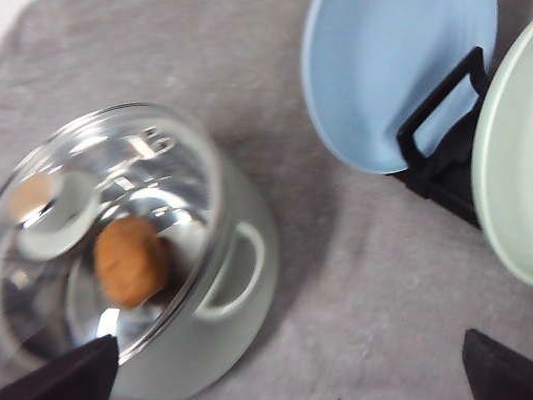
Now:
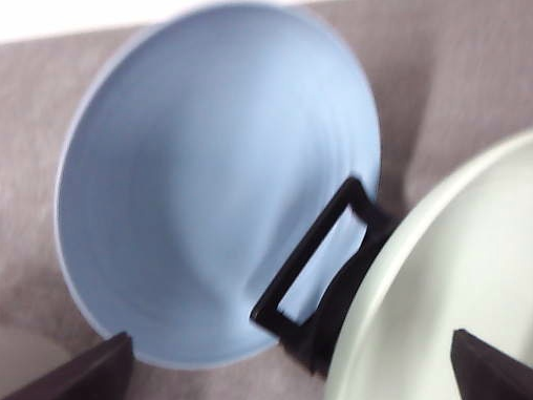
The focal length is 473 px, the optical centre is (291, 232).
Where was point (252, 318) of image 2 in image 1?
[397, 138]
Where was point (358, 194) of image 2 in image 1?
[478, 61]
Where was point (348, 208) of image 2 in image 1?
[469, 75]
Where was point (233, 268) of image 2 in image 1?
[381, 109]
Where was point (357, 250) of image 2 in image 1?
[469, 111]
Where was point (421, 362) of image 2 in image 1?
[528, 127]
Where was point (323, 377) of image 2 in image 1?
[433, 200]
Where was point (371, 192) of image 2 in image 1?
[486, 67]
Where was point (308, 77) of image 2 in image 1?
out of view
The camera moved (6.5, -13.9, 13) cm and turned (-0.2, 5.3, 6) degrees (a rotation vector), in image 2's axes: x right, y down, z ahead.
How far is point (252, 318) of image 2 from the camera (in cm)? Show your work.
Match in image 1: (397, 138)
Lens distortion: small
Without the rotation = (397, 138) rotated by (0.2, -5.3, -6) degrees = (342, 130)
Shift in y = 130 - 318 = -188 px
Pixels from centre = 130 - 232 = -102 px
Depth = (focal length * move down - pixels from centre * move ahead) / shift = (473 * (-13.9) - (-102) * 13) / (-188) = (-6574.7 - (-1326)) / (-188) = -5248.7 / (-188) = 27.9 cm
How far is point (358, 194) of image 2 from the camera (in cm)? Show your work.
Match in image 1: (478, 61)
Lens distortion: small
Without the rotation = (478, 61) rotated by (0.2, -5.3, -6) degrees = (411, 48)
Shift in y = 48 - 194 = -146 px
Pixels from centre = 48 - 232 = -184 px
Depth = (focal length * move down - pixels from centre * move ahead) / shift = (473 * (-13.9) - (-184) * 13) / (-146) = (-6574.7 - (-2392)) / (-146) = -4182.7 / (-146) = 28.6 cm
